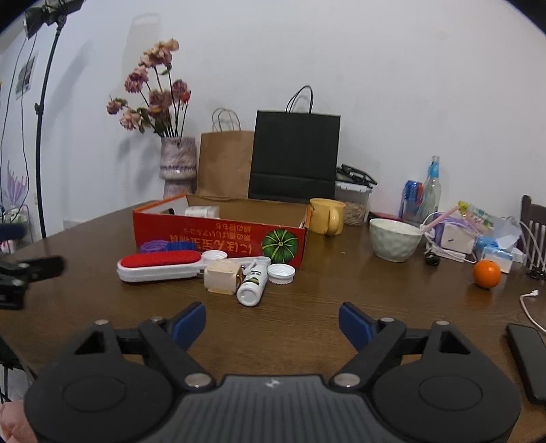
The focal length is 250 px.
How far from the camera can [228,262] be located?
345 mm

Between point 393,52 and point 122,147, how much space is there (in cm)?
115.4

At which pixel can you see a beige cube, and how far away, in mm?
(222, 278), 320 mm

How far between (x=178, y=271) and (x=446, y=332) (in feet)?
1.085

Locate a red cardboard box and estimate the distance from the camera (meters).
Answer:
(218, 239), 0.420 meters

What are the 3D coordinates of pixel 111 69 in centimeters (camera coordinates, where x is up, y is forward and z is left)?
(84.7, 80.1, 78.0)

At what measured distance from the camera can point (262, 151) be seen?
72.6 centimetres

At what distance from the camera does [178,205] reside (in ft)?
1.978

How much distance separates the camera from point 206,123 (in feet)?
2.709

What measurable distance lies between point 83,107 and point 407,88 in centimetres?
147.8

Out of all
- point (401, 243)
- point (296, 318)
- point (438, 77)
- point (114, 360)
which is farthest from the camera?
point (438, 77)

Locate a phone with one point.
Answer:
(527, 361)

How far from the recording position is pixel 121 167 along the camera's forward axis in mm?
950

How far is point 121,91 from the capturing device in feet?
2.737

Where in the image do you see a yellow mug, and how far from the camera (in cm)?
(326, 222), 61.3 cm

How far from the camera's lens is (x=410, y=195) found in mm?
728

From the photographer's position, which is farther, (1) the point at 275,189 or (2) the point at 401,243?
(1) the point at 275,189

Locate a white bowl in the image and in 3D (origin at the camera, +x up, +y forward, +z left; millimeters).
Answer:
(394, 239), at (13, 454, -233)

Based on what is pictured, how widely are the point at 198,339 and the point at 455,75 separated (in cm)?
108.0

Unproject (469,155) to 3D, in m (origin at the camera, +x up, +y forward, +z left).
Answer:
(0.326, 0.671, -0.705)

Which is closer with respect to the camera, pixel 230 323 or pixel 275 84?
pixel 230 323

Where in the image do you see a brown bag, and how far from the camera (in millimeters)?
(225, 167), 799 millimeters

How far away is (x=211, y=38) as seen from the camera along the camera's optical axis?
2.322ft
